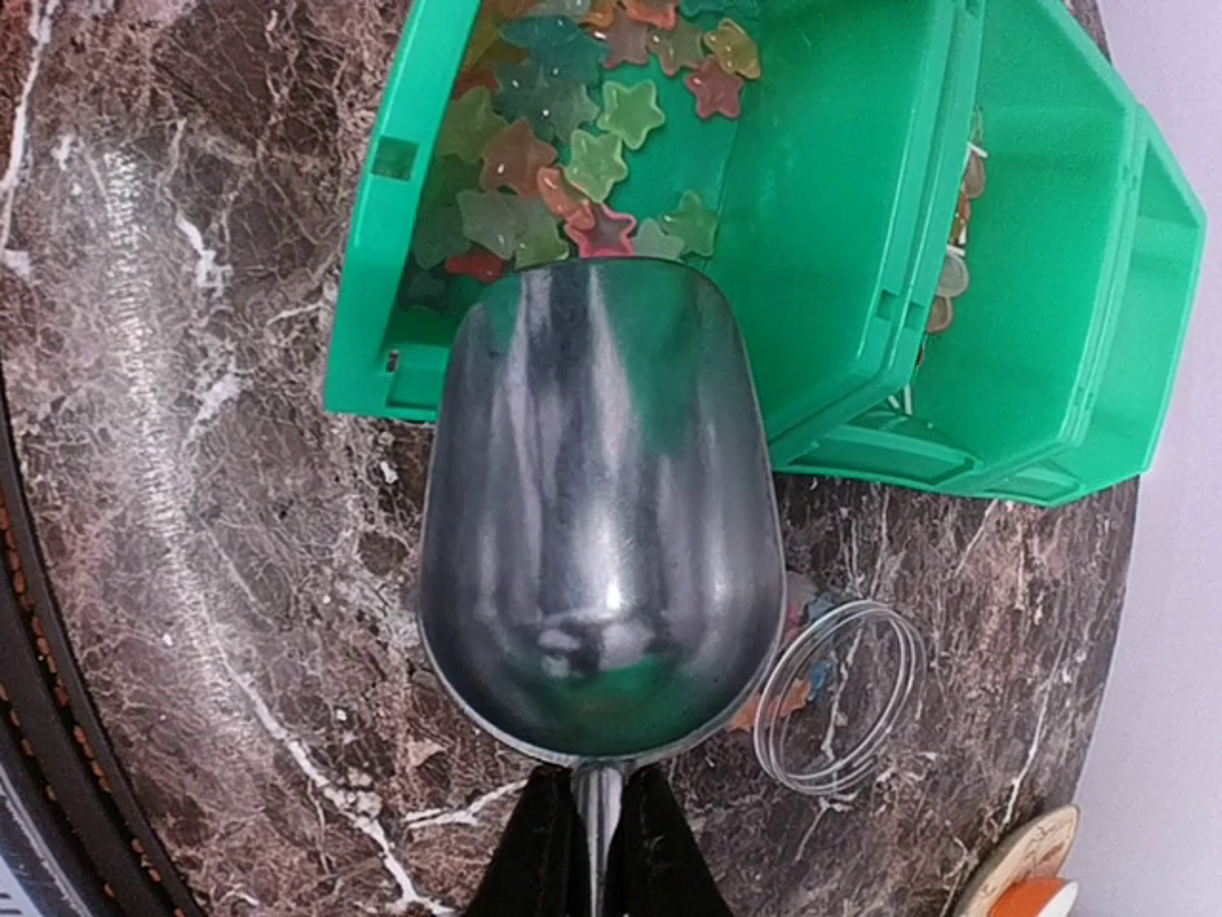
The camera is 8.9 inches above the counter.
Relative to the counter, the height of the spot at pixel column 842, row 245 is 4.0 inches.
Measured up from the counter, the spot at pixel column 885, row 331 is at 4.5 inches.
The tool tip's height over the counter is 5.8 inches.
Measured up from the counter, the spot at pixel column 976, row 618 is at 0.0 inches.
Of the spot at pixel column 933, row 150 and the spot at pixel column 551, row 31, the spot at pixel column 933, row 150 is higher.
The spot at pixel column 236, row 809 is 0.0 inches above the counter.
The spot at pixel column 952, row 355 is 1.9 inches above the counter.
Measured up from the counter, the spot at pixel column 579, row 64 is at 2.2 inches.
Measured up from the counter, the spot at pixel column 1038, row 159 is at 3.3 inches.
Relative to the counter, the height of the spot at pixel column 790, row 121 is 3.0 inches.
